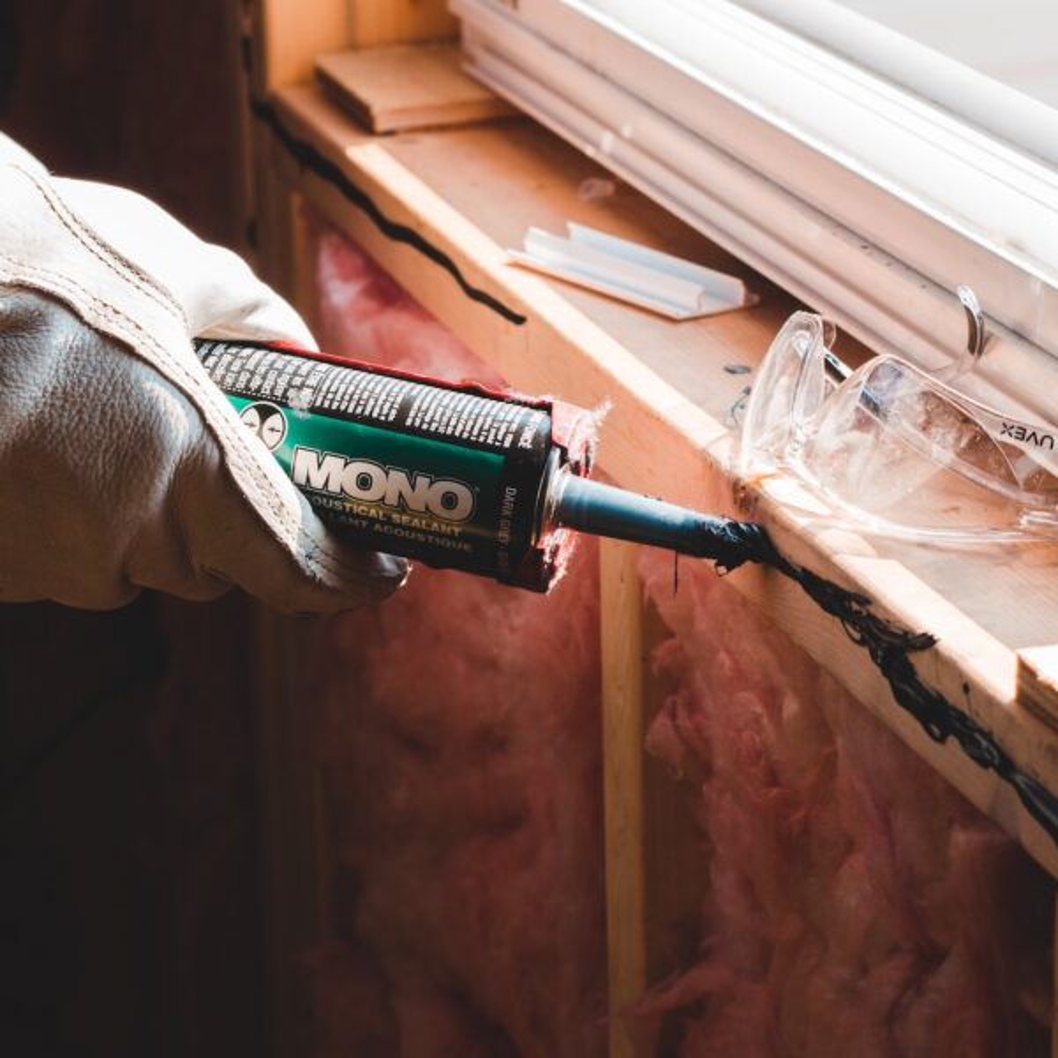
Can you estimate how wide the caulking gun at [450, 468] actually is?
approx. 2.1 in
Which is the more distant of the glasses lens at [910, 455] and the wooden beam at [621, 780]?
the wooden beam
Need the farther of the black sealant line at [374, 208] and the caulking gun at [450, 468] from the camera.
the black sealant line
What's the length of the vector from the glasses lens at [910, 455] to the wooden beam at [621, 780]?
approx. 7.9 in
The black sealant line at [374, 208] to the caulking gun at [450, 468], how far?
approx. 10.9 in
